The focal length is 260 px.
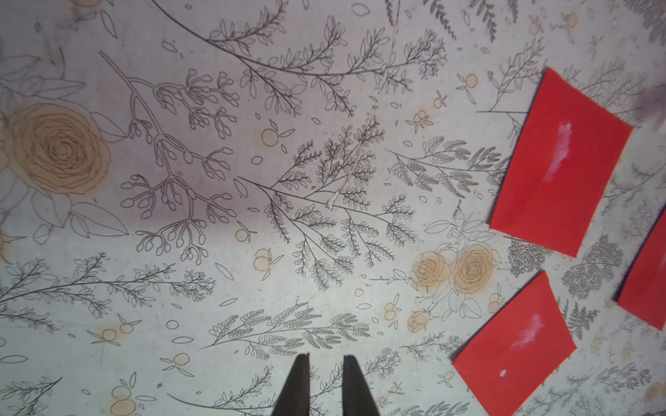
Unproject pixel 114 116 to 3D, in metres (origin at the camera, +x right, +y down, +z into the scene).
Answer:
(-0.097, -0.038, 0.115)

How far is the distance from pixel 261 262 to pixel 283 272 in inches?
0.58

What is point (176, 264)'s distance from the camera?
133 mm

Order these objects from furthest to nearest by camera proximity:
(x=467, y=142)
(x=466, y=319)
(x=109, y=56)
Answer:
(x=466, y=319)
(x=467, y=142)
(x=109, y=56)

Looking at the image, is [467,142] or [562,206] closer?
[467,142]

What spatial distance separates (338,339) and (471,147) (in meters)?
0.145

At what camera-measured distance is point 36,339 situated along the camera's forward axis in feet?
0.402

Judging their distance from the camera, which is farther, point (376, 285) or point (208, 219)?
point (376, 285)

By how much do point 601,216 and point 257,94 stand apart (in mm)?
283

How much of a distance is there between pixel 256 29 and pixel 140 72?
0.178 feet

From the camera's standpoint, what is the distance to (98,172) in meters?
0.118

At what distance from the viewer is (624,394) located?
0.282 m

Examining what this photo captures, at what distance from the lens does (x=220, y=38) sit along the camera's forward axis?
120 mm

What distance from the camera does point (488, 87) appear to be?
0.161 metres

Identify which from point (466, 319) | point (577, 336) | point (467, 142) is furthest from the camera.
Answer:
point (577, 336)

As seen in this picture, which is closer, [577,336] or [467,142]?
[467,142]

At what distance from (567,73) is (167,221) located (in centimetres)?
26.1

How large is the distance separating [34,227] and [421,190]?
19.8cm

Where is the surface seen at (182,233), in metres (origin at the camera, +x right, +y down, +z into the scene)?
(-0.077, 0.012, 0.131)

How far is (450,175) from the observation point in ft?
0.545

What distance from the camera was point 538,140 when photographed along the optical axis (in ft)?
0.585

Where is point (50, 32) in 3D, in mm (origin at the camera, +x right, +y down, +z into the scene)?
(-112, -66, 105)

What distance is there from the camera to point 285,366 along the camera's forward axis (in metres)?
0.160
